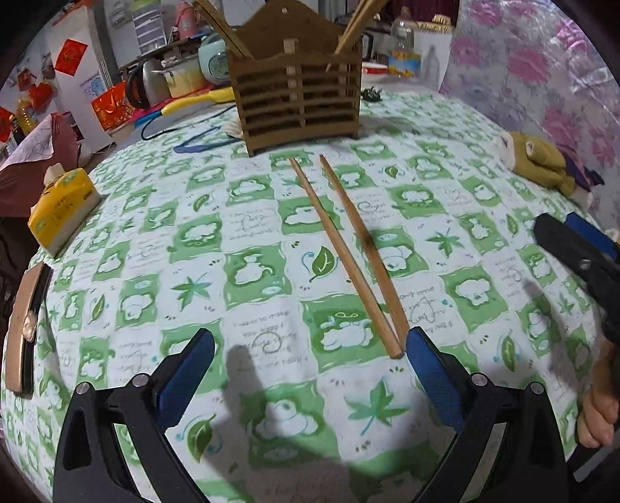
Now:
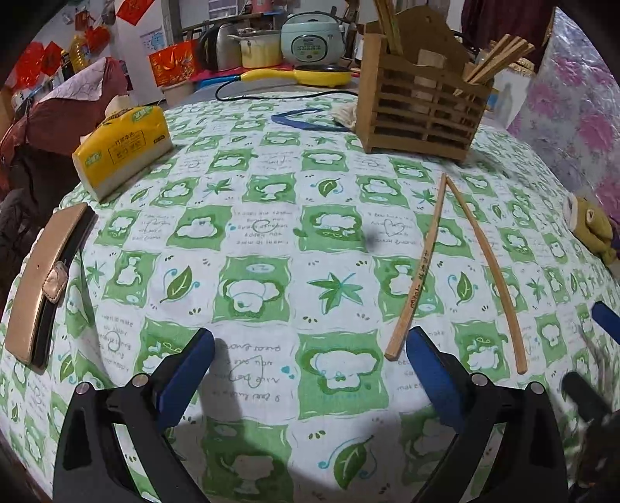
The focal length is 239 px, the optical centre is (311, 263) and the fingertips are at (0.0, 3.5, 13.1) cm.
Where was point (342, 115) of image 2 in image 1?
[231, 128]
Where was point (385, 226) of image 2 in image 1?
[243, 223]
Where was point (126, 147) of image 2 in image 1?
[63, 209]
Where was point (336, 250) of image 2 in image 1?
[195, 256]
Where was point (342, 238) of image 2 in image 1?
[202, 244]
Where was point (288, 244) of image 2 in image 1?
[162, 260]
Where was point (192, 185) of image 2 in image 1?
[110, 229]
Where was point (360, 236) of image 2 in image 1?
[217, 239]
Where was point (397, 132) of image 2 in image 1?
[273, 128]
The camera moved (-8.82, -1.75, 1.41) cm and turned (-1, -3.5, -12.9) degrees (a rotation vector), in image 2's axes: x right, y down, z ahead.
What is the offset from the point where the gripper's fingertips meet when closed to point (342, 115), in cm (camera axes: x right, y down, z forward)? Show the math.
Same point in image 1: (231, 128)
Lens distortion: too large to triangulate
Estimated depth ~ 26.6 cm
Right of the camera ~ 4.0 cm
Down from the camera ~ -19.3 cm
Offset = (right, down, depth) - fingertips = (4.0, -19.3, 26.6) - (0.0, 3.5, 13.1) = (4.0, -22.8, 13.5) cm
Is that point where the fingertips would close? no
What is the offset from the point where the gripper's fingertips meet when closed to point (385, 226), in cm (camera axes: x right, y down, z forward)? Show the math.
Same point in image 1: (243, 223)
Lens distortion: small
Without the rotation = (243, 223) rotated by (1, 3.5, 12.9) degrees = (269, 207)
Disparity in x = 269 - 385 = -116 px
Pixels from centre = 269 - 311 = -42 px
Depth = (focal length * move right - pixels from centre * move ahead) / disparity = (239 * (-8.82) - (-42) * 1.41) / (-116) = (-2107.98 - (-59.22)) / (-116) = -2048.76 / (-116) = 17.7 cm
Right of the camera ~ 5.7 cm
Down from the camera ~ -2.8 cm
Offset = (right, down, depth) - fingertips = (5.7, -2.8, 17.7) - (0.0, 3.5, 13.1) = (5.7, -6.3, 4.6) cm
Is that point where the fingertips would close? no
